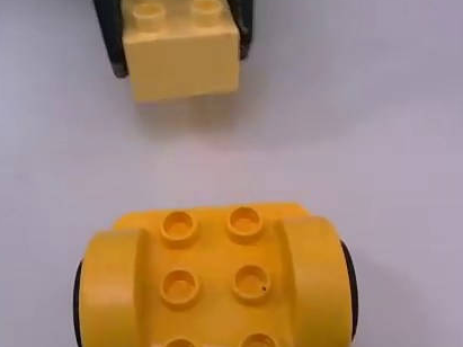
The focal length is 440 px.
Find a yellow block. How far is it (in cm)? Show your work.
Location: (180, 37)
Opposite edges: (124, 43), (237, 30)
Apparent size = √((237 − 124)² + (43 − 30)²) = 114 px
Real size ≈ 3.2 cm
Distance = focal length × real size / apparent size = 440 × 3.2 / 114 = 12.4 cm
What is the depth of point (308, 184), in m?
0.144
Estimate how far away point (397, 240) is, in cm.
13.2
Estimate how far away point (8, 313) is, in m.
0.122
